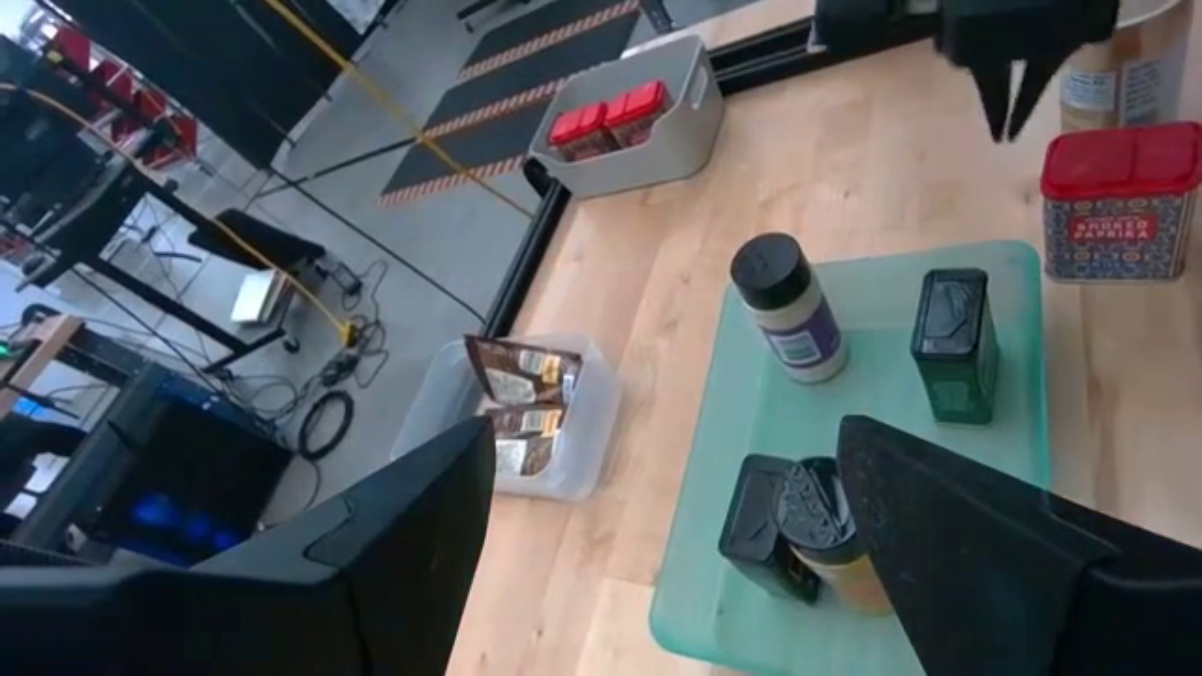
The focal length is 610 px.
**Ignore everything else; how wide is the black lid seen at (770, 269) (cm)?**
4.2

**How far away does the black lid seen at (770, 269) sit from the point where this was shot (cm)?**
35.9

